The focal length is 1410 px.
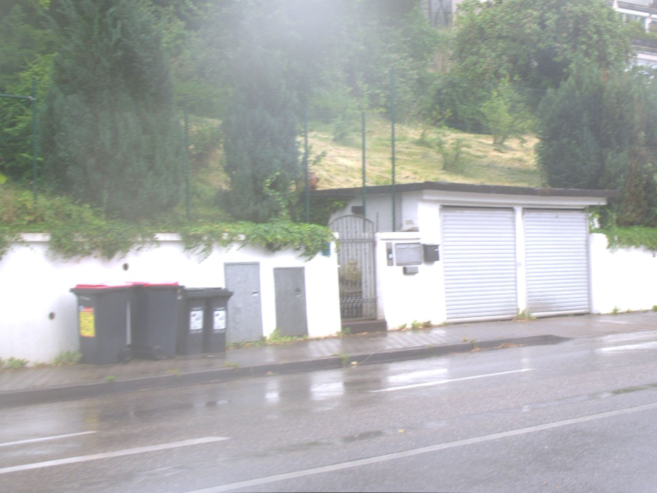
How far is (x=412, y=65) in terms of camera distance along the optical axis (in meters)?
48.5

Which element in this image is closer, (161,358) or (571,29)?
(161,358)

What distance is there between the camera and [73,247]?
1854 cm

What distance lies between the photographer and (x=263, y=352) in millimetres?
19734

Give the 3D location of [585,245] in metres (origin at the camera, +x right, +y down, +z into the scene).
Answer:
(5.24, -0.01, 28.66)

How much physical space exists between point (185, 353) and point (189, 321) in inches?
18.1

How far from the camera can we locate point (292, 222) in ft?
71.9

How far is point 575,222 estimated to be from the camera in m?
28.4

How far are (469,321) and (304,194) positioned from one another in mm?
3777

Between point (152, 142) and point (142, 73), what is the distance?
1.00m

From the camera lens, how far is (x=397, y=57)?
1859 inches

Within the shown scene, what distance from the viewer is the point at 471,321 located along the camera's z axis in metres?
25.8

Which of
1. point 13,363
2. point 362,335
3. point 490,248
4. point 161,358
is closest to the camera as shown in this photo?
point 13,363

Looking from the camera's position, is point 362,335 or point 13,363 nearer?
point 13,363

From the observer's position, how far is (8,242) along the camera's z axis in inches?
696

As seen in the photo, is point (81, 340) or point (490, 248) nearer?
point (81, 340)

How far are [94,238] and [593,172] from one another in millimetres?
14053

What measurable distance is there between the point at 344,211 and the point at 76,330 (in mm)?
8749

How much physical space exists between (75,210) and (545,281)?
450 inches

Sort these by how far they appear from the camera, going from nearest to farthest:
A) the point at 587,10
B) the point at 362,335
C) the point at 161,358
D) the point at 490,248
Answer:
the point at 161,358 → the point at 362,335 → the point at 490,248 → the point at 587,10

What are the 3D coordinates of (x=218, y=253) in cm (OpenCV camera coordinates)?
(-161, 10, 2064)

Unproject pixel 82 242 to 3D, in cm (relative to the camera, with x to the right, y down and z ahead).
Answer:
(-324, -5, 1855)

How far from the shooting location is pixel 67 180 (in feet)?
77.6
